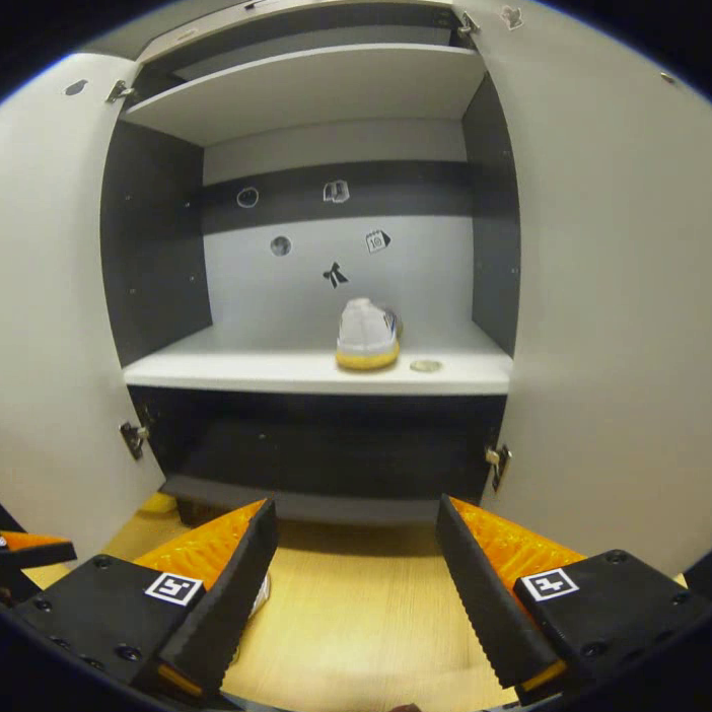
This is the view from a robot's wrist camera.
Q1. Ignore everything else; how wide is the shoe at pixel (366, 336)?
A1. Roughly 5.7 cm.

